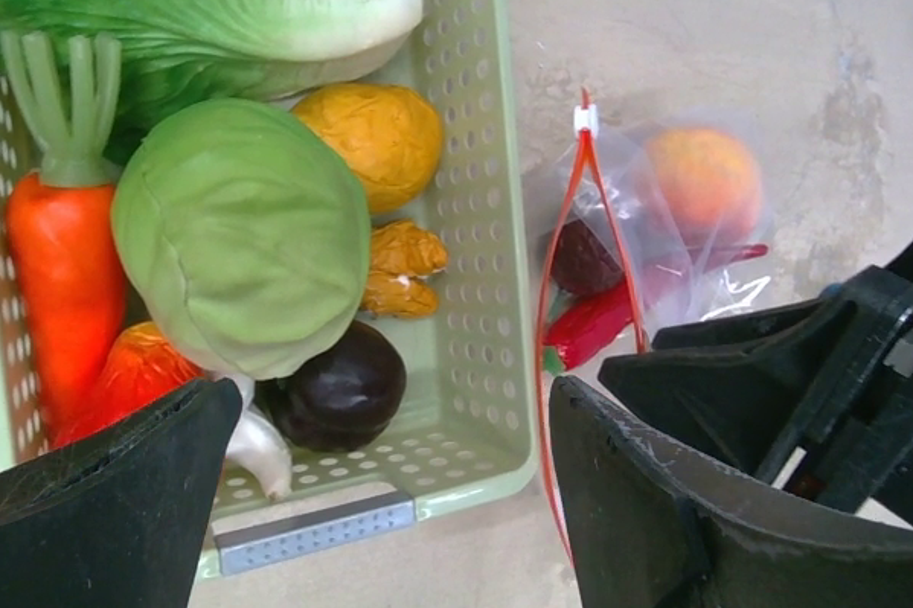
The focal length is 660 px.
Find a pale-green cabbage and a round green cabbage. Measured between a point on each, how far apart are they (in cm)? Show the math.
Pale-green cabbage: at (256, 5), depth ≈ 24.3 cm
Round green cabbage: at (238, 211), depth ≈ 19.7 cm
Gap in the image plane ≈ 8.2 cm
Depth gap = 24.3 - 19.7 = 4.6 cm
Distance = sqrt(gap in the image plane^2 + depth gap^2) = sqrt(8.2^2 + 4.6^2) = 9.4 cm
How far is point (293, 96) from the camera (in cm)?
30.6
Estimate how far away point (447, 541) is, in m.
0.374
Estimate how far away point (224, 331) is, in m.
0.206
